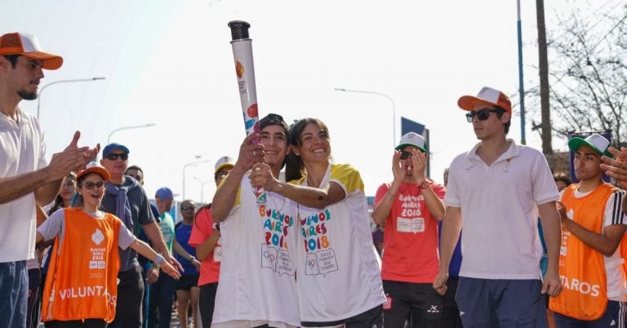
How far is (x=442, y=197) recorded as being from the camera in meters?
8.28

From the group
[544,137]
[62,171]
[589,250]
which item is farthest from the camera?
[544,137]

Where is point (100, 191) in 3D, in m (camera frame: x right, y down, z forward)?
(-2.04, 0.26, 7.78)

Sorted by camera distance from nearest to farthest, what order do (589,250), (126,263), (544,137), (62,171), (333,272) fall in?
(62,171) < (333,272) < (589,250) < (126,263) < (544,137)

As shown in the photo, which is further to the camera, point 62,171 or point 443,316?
point 443,316

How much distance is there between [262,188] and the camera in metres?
5.19

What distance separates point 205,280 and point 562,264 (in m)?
3.72

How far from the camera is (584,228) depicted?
668cm

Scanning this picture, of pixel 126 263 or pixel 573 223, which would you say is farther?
pixel 126 263

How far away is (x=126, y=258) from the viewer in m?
8.35

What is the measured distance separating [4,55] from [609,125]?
19596 mm

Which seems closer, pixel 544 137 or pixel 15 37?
pixel 15 37

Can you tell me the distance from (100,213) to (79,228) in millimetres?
372

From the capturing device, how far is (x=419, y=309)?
776 cm

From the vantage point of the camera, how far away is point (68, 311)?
721 centimetres

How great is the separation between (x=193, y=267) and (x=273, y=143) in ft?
25.4

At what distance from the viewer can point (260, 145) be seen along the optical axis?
4.92 m

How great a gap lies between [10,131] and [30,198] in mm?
431

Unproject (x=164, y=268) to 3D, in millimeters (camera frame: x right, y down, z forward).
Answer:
(-1430, 999, 7801)

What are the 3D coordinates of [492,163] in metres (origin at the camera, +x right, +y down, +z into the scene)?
(1.35, 0.00, 6.12)

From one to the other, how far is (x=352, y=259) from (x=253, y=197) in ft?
3.25

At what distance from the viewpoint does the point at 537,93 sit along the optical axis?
2148 cm

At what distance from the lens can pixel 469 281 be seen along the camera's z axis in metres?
6.12
